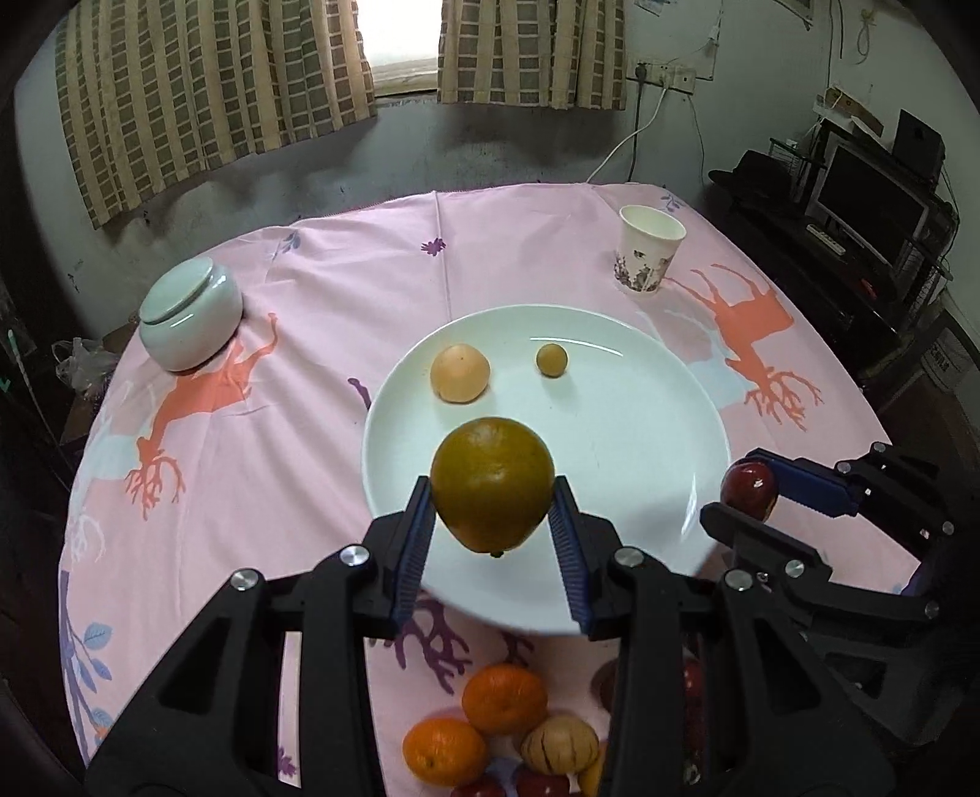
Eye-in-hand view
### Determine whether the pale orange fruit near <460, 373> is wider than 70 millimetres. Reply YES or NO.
NO.

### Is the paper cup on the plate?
No, the paper cup is on the tablecloth behind the plate.

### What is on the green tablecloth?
The tablecloth is pink, not green; a plate, cup, lidded jar and fruit are on it.

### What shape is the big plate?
The big plate is round.

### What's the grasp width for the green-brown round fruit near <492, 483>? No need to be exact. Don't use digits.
Thirty-eight millimetres.

